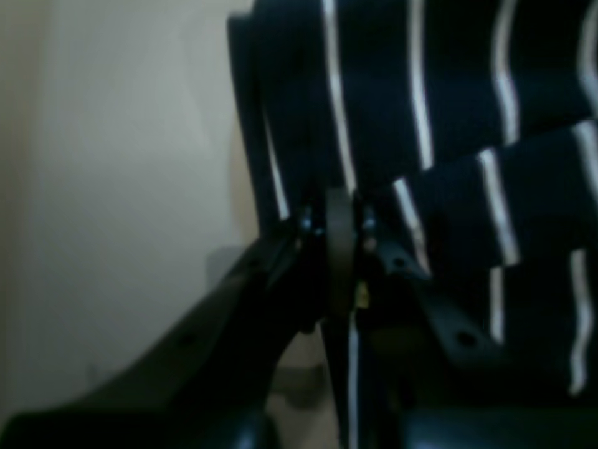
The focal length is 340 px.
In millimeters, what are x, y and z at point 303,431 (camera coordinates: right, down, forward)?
(2, 87, 141)

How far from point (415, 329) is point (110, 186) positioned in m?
0.136

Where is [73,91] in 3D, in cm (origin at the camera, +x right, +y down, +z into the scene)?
(-9.2, -5.4, 14.8)

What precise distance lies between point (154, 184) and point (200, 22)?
0.064m

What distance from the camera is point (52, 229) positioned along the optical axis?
162mm

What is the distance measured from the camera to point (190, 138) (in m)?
0.136

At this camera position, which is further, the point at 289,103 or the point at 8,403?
the point at 8,403

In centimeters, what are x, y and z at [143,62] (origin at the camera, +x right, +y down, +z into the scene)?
(-5.9, -6.3, 13.7)

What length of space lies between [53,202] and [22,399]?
10.7 centimetres

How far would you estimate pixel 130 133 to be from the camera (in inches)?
5.63

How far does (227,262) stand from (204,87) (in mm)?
67

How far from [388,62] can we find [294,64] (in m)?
0.033

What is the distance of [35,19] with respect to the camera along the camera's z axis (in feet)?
0.486

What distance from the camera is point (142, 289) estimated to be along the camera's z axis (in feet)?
0.503

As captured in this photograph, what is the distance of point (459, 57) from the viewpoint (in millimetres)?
112

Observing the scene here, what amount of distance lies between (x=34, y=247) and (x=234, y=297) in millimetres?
141

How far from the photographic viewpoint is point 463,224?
0.112 metres

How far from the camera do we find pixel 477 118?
0.115 metres

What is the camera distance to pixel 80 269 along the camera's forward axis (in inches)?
6.34

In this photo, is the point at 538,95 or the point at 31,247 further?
the point at 31,247
